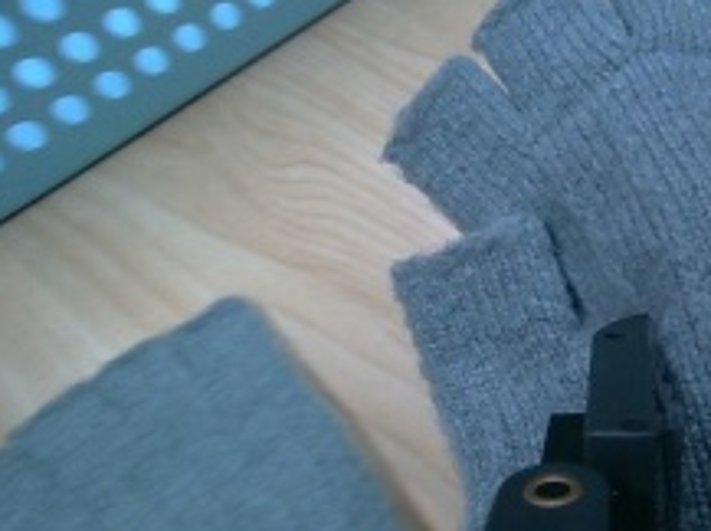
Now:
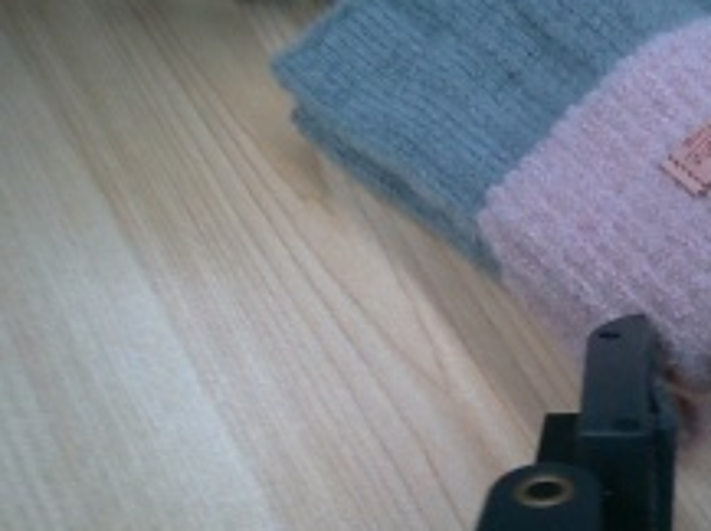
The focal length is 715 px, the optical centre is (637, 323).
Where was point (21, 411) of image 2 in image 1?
out of view
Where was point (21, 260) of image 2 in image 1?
out of view
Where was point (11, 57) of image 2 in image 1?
out of view
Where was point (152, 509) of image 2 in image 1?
out of view
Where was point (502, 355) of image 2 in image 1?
out of view
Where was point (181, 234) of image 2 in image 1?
out of view
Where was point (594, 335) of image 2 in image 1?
on the gripper
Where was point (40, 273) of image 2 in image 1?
out of view
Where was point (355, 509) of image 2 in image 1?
out of view
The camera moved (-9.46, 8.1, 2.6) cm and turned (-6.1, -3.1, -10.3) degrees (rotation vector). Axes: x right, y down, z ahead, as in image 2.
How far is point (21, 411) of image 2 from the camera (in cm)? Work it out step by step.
Same point in image 1: out of view, so can't triangulate
Estimated depth ≈ 13.9 cm
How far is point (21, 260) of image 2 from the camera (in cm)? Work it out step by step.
Same point in image 1: out of view, so can't triangulate
Estimated depth ≈ 15.1 cm
